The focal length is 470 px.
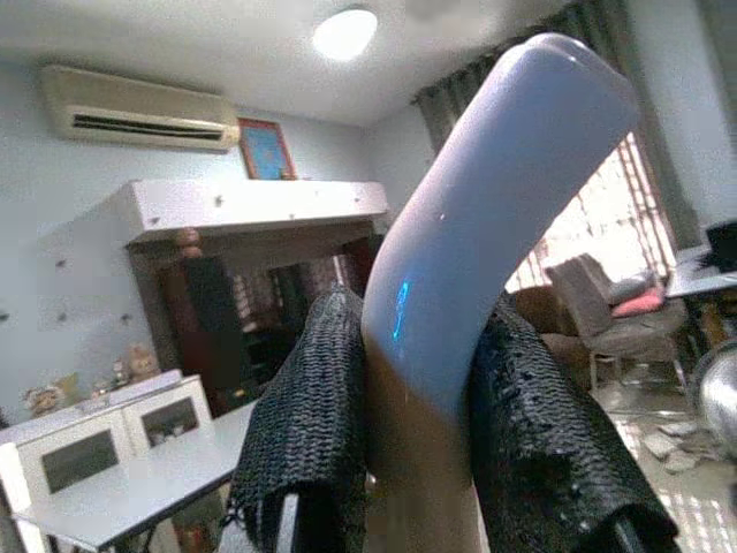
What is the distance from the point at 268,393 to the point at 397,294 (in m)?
0.02

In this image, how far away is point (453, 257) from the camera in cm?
7.2

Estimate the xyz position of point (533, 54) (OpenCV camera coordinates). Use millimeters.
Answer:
(25, -33, 70)

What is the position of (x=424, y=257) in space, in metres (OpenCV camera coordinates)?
(0.009, -0.002, 0.073)

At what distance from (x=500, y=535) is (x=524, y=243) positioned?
0.04 meters

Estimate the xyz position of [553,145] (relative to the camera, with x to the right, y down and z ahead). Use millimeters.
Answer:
(28, -19, 71)

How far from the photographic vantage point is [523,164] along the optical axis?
71 mm

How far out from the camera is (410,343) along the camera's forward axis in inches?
2.88

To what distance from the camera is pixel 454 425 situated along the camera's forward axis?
2.94 inches

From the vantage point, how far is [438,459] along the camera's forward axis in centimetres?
7.7

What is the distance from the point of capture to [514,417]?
0.199 ft

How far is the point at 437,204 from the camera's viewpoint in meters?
0.07

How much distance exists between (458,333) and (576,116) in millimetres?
37

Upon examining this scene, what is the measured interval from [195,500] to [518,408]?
1.05 m

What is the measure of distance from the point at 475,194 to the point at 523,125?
12 mm

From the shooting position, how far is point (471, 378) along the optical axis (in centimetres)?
7.4

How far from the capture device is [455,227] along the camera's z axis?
0.237ft
